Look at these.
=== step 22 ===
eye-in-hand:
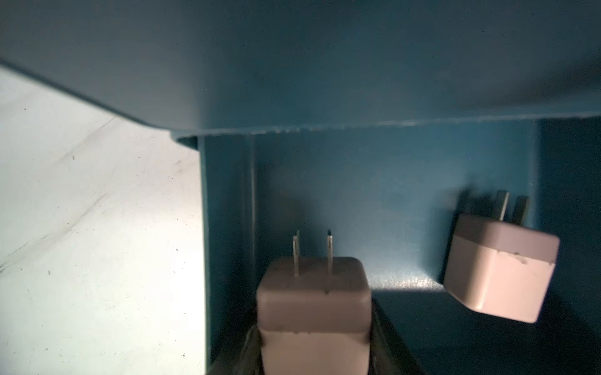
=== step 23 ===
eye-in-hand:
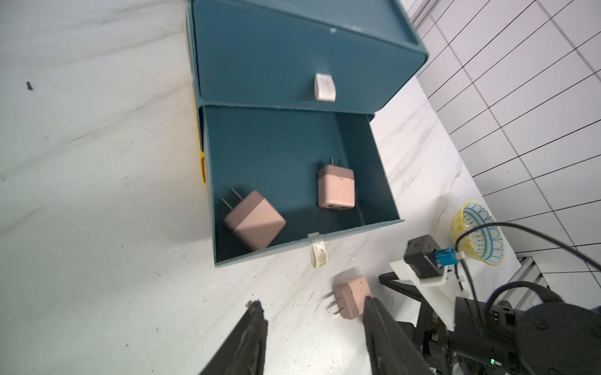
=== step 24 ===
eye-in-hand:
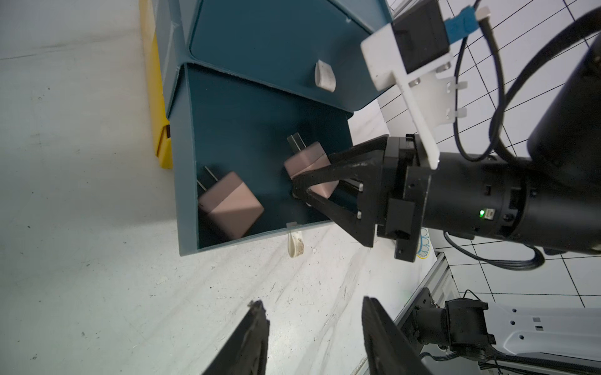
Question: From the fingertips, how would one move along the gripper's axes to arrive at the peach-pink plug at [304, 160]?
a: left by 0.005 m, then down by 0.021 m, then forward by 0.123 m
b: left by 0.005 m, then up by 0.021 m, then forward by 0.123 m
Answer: b

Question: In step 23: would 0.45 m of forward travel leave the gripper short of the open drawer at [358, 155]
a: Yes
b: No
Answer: b

